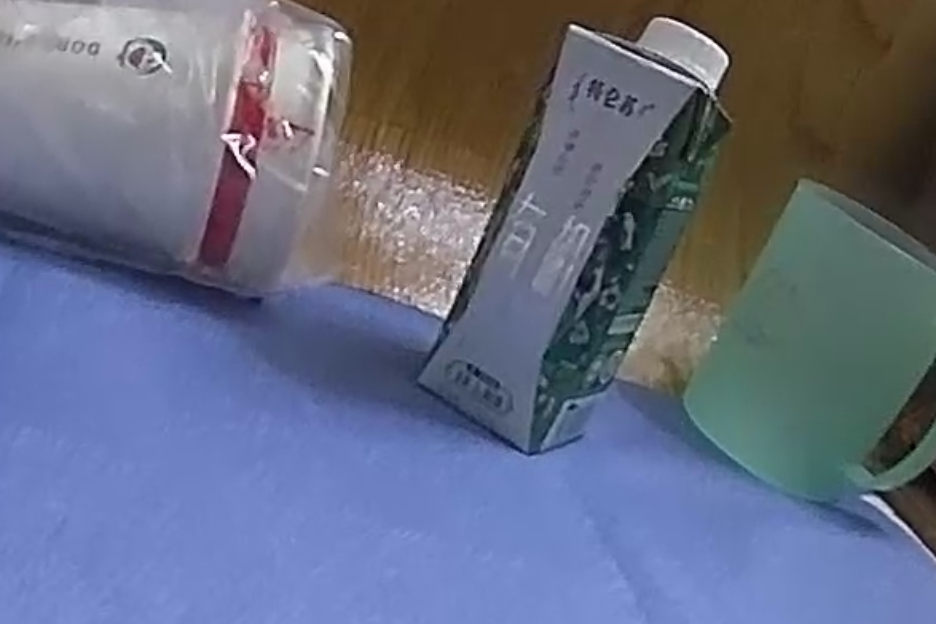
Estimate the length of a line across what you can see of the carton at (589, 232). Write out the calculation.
Real span ≈ 5.4 cm
Edges: (500, 195), (668, 265)
Span in pixels = sqrt((668 - 500)^2 + (265 - 195)^2) = 182 px
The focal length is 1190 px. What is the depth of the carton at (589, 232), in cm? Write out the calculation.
Depth = focal length * real span / span in pixels = 1190 * 5.4 / 182 = 35.3 cm
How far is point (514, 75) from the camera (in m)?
0.448
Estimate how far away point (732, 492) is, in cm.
39.1
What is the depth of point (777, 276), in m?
0.411
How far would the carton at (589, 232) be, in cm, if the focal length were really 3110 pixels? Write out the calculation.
Depth = focal length * real span / span in pixels = 3110 * 5.4 / 182 = 92.3 cm
